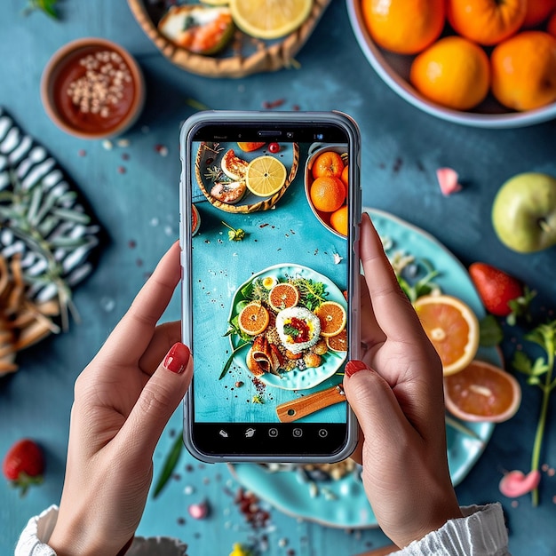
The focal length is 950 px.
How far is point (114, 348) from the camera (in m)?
0.508
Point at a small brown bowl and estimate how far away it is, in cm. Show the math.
Pixel: (92, 89)
Edge pixels: (46, 66), (139, 112)
Span in the image = √((139 − 46)² + (112 − 66)²) = 104 px
Real span ≈ 7.1 cm
Depth = focal length × real span ÷ span in the image = 950 × 7.1 ÷ 104 = 64.9 cm
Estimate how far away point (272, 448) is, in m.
0.486
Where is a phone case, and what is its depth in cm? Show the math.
Pixel: (270, 271)
Edge pixels: (257, 114), (286, 460)
Span in the image = √((286 − 257)² + (460 − 114)²) = 347 px
Real span ≈ 17.8 cm
Depth = focal length × real span ÷ span in the image = 950 × 17.8 ÷ 347 = 48.7 cm
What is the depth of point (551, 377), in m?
0.641
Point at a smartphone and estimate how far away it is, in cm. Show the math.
Pixel: (268, 284)
Edge pixels: (268, 460), (271, 114)
Span in the image = √((271 − 268)² + (460 − 114)²) = 346 px
Real span ≈ 17.9 cm
Depth = focal length × real span ÷ span in the image = 950 × 17.9 ÷ 346 = 49.1 cm
